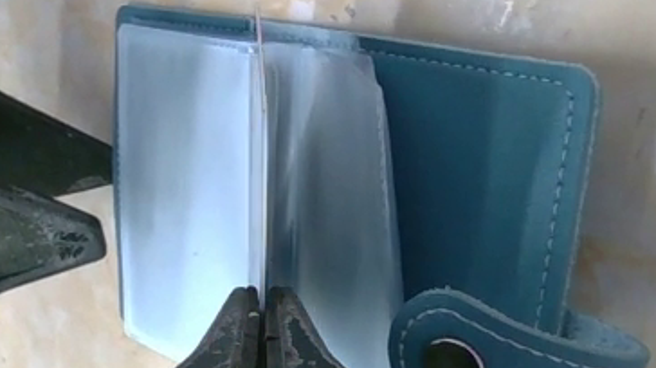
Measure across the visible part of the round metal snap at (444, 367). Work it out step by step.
True span ≈ 1.1 cm
Opposite edges: (422, 367), (483, 367)
Span in the image = 483 - 422 = 61 px
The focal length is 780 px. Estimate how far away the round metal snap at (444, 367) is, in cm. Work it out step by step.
Depth = focal length * true span / span in the image = 780 * 1.1 / 61 = 14.1 cm
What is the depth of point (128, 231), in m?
0.231
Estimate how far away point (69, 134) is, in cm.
23.9
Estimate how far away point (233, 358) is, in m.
0.103
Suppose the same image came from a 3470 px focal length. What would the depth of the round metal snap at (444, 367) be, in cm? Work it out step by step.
Depth = focal length * true span / span in the image = 3470 * 1.1 / 61 = 62.6 cm
